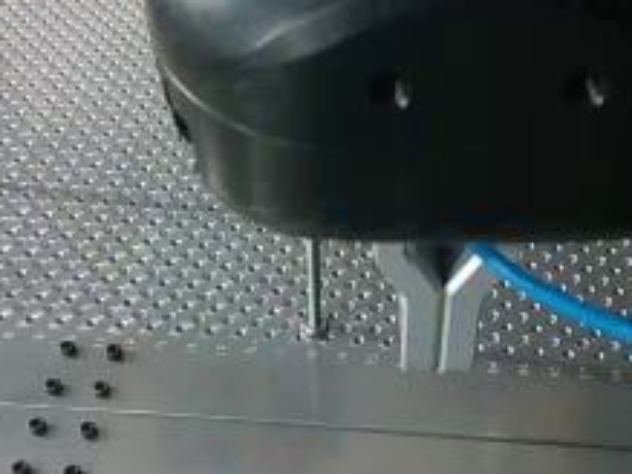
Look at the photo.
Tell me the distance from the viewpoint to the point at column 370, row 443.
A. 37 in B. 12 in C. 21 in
C

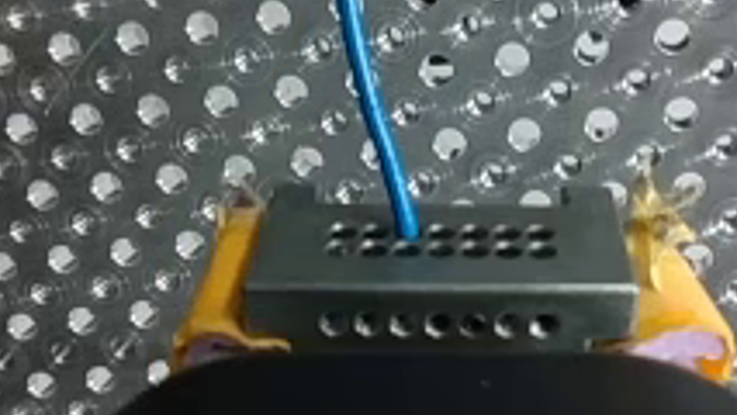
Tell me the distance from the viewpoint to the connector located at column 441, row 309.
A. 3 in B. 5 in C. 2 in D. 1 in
B

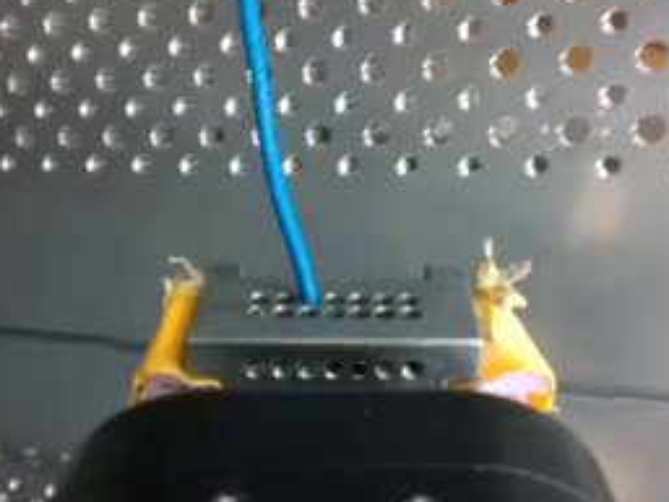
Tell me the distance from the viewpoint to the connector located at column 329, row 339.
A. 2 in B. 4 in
B

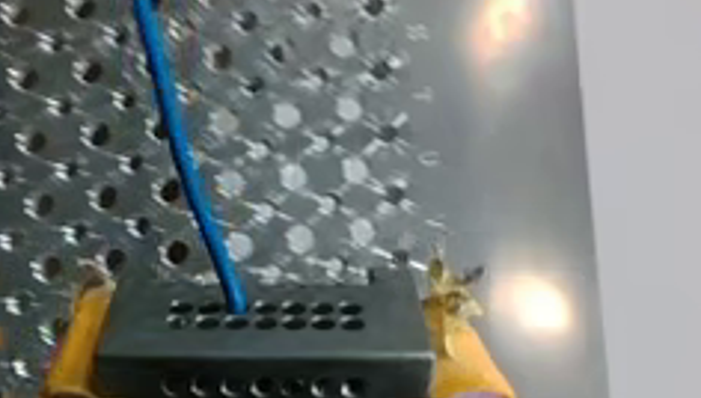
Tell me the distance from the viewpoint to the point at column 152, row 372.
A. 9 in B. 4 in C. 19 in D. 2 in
B

